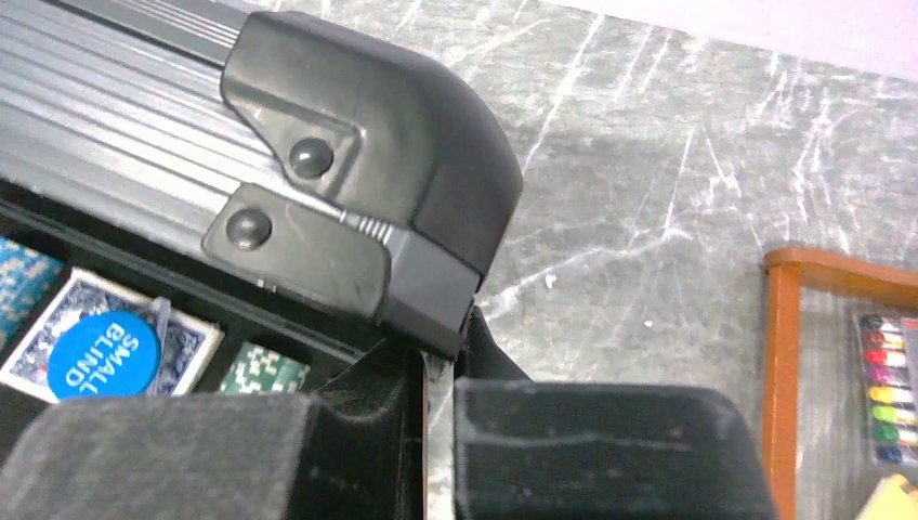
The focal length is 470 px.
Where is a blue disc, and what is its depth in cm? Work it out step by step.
Location: (103, 363)
Edge pixels: (50, 357), (160, 351)
Size in pixels = √((160 − 50)² + (357 − 351)²) = 110 px
Actual size ≈ 5.1 cm
Distance from the camera = focal length × actual size / size in pixels = 470 × 5.1 / 110 = 21.8 cm
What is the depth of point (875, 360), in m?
0.31
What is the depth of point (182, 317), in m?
0.25
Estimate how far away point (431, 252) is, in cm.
8.3
